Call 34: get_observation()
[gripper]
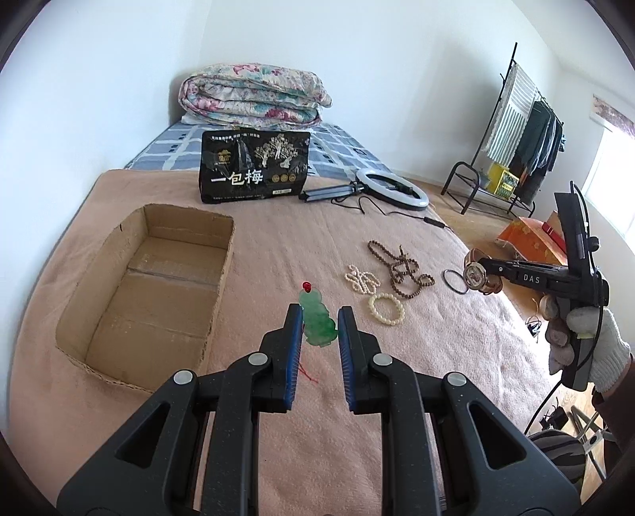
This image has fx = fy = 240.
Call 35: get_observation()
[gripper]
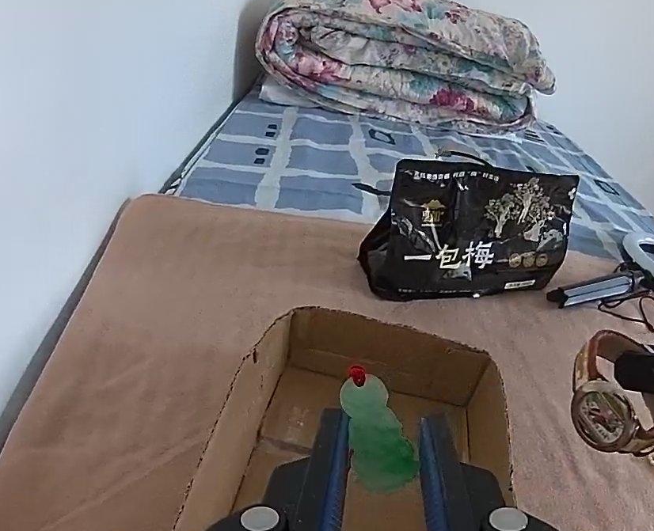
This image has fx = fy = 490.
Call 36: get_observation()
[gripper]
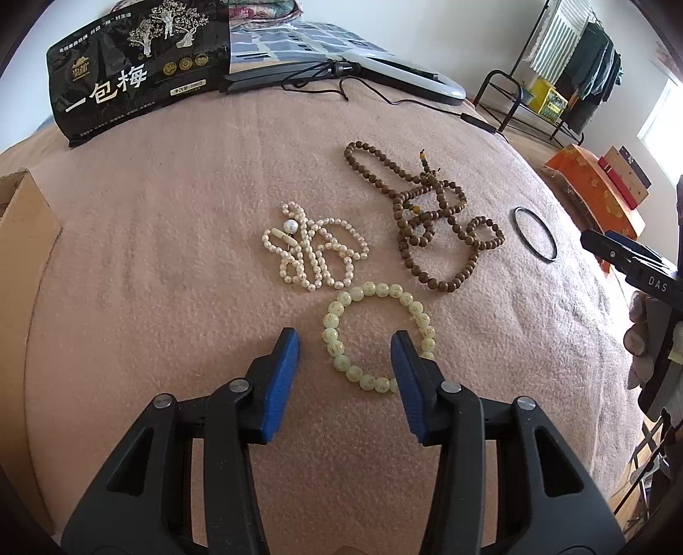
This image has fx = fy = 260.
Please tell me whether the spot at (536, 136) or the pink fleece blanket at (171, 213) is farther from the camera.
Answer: spot at (536, 136)
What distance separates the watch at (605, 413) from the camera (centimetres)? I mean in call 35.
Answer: 16.9
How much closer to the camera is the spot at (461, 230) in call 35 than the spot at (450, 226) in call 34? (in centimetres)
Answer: 102.6
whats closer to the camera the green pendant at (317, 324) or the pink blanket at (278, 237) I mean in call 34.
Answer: green pendant
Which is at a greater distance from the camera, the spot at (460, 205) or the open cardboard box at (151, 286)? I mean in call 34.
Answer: spot at (460, 205)
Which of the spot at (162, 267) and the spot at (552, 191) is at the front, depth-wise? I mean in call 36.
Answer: spot at (162, 267)
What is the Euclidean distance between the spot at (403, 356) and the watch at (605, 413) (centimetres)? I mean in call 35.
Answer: 21.1
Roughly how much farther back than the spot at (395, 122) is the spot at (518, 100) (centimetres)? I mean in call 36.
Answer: 85.9
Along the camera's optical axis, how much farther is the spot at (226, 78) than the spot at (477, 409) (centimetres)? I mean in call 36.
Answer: 16.0
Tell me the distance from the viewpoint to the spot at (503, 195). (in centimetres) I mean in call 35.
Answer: 48.8
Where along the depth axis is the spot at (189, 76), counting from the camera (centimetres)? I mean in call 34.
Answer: 75.8
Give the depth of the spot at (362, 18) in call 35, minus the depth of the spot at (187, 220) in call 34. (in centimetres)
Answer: 67.4
